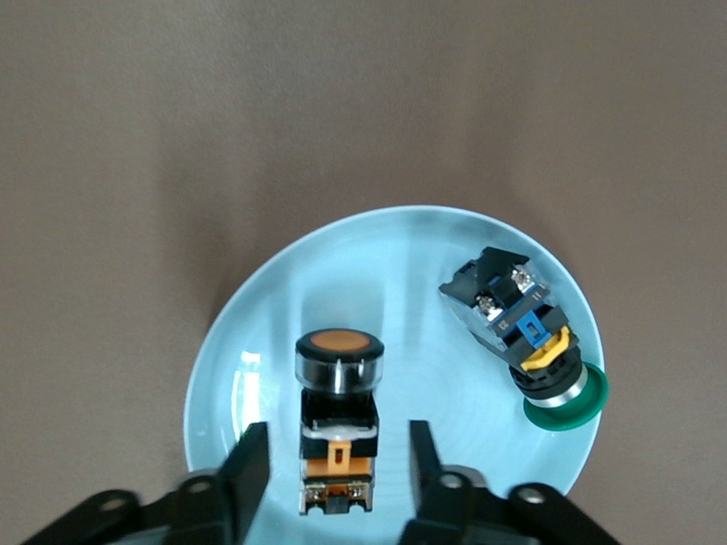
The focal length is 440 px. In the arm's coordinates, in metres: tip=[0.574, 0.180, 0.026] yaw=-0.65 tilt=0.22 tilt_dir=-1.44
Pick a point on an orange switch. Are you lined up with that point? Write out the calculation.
Orange switch: pixel (339, 392)
Spot straight below the gripper: (339, 443)
Error right in the image ≈ 0.000 m
Error up in the image ≈ 0.020 m
Image right, in the arm's axes = (cos(yaw), sin(yaw)) = (cos(-0.65), sin(-0.65)) = (0.796, -0.605)
Image up, in the arm's axes = (-sin(yaw), cos(yaw)) = (0.605, 0.796)
Move = error right · image right + error up · image up = 0.000 · (0.796, -0.605) + 0.020 · (0.605, 0.796) = (0.012, 0.016) m
New position = tip + move = (0.574, 0.180) + (0.012, 0.016) = (0.586, 0.196) m
Distance to move = √(0.012² + 0.016²) = 0.02000 m
Lined up (within 0.02 m)? 0.02000 ≥ 0.02, so no
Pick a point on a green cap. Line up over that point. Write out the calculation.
Green cap: pixel (569, 409)
Spot straight below the gripper: (339, 443)
Error right in the image ≈ 0.098 m
Error up in the image ≈ -0.002 m
Image right, in the arm's axes = (cos(yaw), sin(yaw)) = (cos(-0.65), sin(-0.65)) = (0.796, -0.605)
Image up, in the arm's axes = (-sin(yaw), cos(yaw)) = (0.605, 0.796)
Move = error right · image right + error up · image up = 0.098 · (0.796, -0.605) + (-0.002) · (0.605, 0.796) = (0.077, -0.061) m
New position = tip + move = (0.574, 0.180) + (0.077, -0.061) = (0.651, 0.119) m
Distance to move = √(0.077² + (-0.061)²) = 0.098 m
Already lined up (within 0.02 m)? 0.098 ≥ 0.02, so no
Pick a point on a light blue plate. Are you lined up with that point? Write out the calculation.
Light blue plate: pixel (398, 261)
Spot straight below the gripper: (339, 443)
Error right in the image ≈ 0.031 m
Error up in the image ≈ 0.060 m
Image right, in the arm's axes = (cos(yaw), sin(yaw)) = (cos(-0.65), sin(-0.65)) = (0.796, -0.605)
Image up, in the arm's axes = (-sin(yaw), cos(yaw)) = (0.605, 0.796)
Move = error right · image right + error up · image up = 0.031 · (0.796, -0.605) + 0.060 · (0.605, 0.796) = (0.061, 0.029) m
New position = tip + move = (0.574, 0.180) + (0.061, 0.029) = (0.635, 0.209) m
Distance to move = √(0.061² + 0.029²) = 0.068 m
Lined up (within 0.02 m)? 0.068 ≥ 0.02, so no
